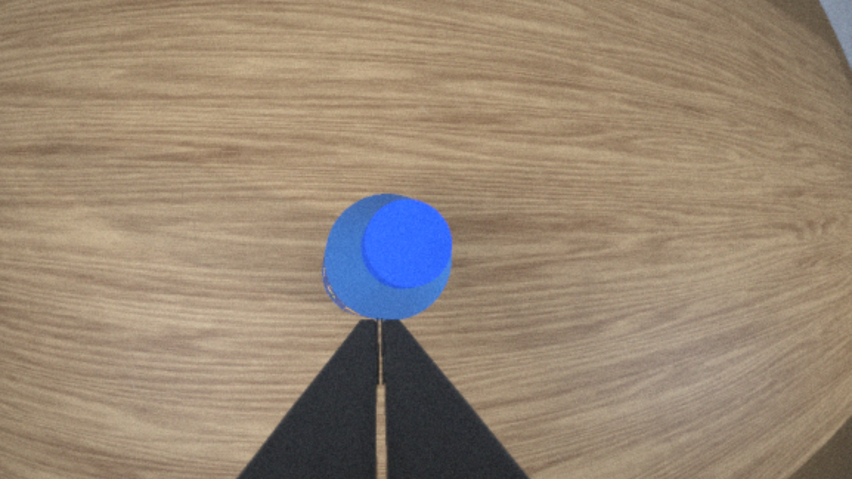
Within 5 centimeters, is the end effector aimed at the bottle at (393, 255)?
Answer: yes
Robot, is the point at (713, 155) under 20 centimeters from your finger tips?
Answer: no
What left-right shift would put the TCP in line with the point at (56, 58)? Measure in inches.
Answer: 10.3 inches left, approximately.
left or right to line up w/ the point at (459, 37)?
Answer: Right for the point at (459, 37).
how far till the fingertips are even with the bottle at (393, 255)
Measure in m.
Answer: 0.020 meters or so.
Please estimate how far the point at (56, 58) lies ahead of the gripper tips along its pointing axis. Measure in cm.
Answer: Around 17.0 centimeters to go.
